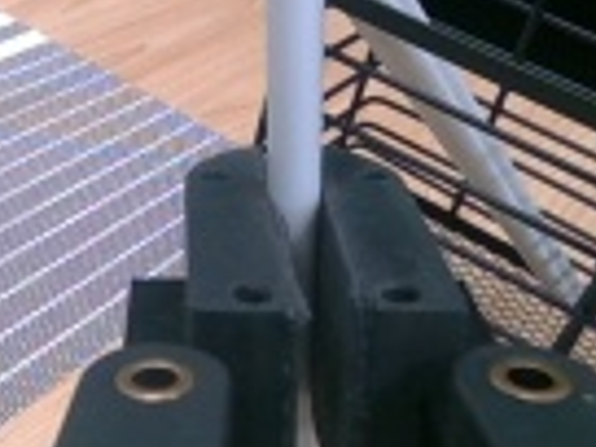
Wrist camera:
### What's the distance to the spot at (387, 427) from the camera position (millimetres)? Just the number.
84

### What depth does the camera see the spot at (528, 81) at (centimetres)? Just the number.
21.4

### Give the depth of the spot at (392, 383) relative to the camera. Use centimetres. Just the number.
8.2

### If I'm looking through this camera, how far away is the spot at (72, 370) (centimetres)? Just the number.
28.3

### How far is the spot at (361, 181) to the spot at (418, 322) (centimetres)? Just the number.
2.9

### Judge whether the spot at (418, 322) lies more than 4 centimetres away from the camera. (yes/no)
yes

